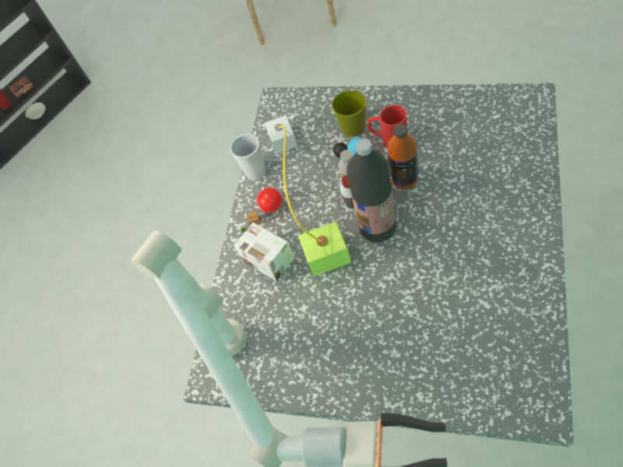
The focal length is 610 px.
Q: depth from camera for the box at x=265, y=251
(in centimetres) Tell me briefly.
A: About 138 cm from the camera.
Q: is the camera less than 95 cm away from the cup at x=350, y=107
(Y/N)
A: N
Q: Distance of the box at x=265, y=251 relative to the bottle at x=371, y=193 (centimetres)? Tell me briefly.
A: Roughly 29 cm.
